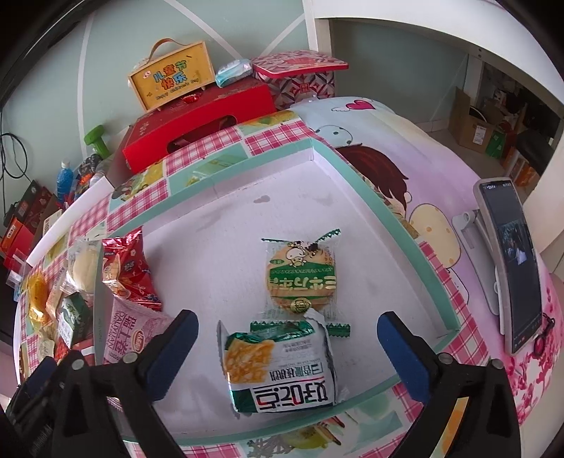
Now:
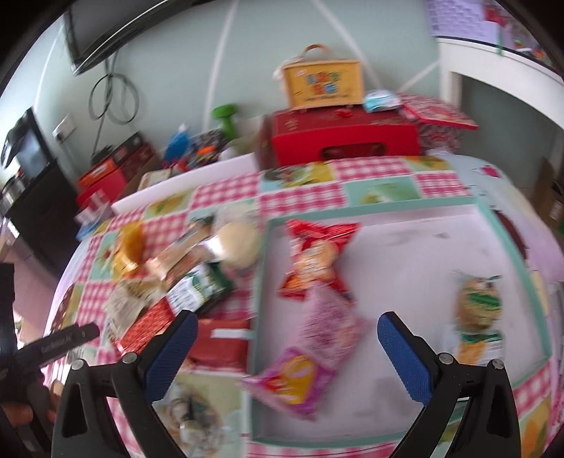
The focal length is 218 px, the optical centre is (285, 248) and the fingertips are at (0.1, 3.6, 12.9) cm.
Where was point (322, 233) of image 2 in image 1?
[121, 245]
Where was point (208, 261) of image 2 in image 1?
[69, 294]
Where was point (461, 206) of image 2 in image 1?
[294, 155]
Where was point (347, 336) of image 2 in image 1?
[136, 342]
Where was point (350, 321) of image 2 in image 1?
[138, 326]
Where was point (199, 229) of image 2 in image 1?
[69, 265]
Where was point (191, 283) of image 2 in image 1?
[63, 317]
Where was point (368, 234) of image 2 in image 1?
[183, 223]
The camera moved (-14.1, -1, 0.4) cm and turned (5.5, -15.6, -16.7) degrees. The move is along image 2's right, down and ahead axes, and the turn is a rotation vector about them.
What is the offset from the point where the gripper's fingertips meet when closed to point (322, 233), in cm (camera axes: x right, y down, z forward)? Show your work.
Match in image 1: (121, 245)
Lens distortion: too large to triangulate
Depth by eye ≈ 19.8 cm
Right of the camera = (x - centre x) · depth / focal length = (322 - 285) · 19.8 / 218 = 3.4 cm
Down from the camera = (y - centre y) · depth / focal length = (233 - 248) · 19.8 / 218 = -1.4 cm
From the fingertips = (right, down, depth) - fingertips = (3.4, -1.4, 19.8) - (0.1, 3.6, 12.9) = (3.3, -5.0, 6.9) cm
Between the fingers? no
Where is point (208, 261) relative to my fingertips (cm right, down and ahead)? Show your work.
Match in image 1: (69, 294)
Lens distortion: too large to triangulate
Depth by eye ≈ 23.2 cm
Right of the camera ≈ -8.7 cm
Down from the camera ≈ 1.5 cm
From the fingertips = (right, down, depth) - fingertips = (-8.7, 1.5, 23.2) - (0.1, 3.6, 12.9) = (-8.8, -2.1, 10.3) cm
Between the fingers? no
